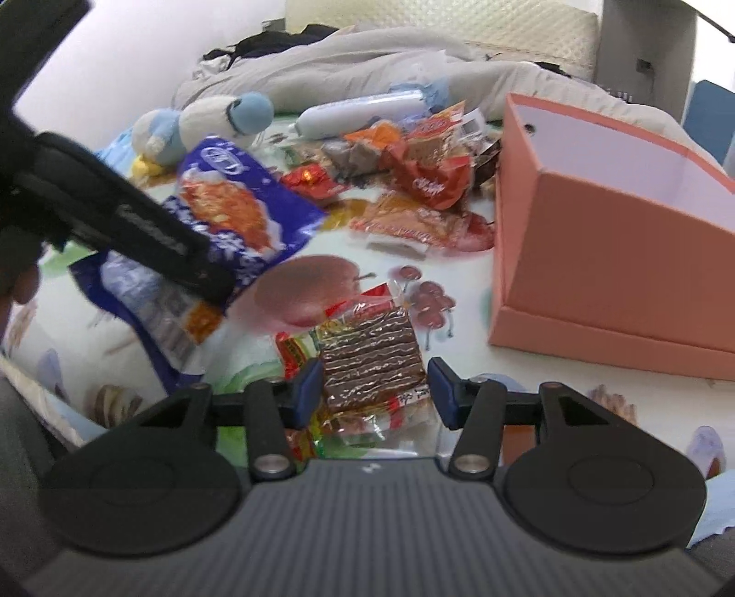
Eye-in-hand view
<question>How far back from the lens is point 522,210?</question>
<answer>17.2 centimeters</answer>
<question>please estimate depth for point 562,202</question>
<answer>14.1 centimeters</answer>
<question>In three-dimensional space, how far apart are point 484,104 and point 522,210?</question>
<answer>60.2 centimeters</answer>
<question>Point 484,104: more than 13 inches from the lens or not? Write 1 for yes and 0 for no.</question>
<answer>1</answer>
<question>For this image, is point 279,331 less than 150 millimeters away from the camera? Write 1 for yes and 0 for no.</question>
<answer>0</answer>
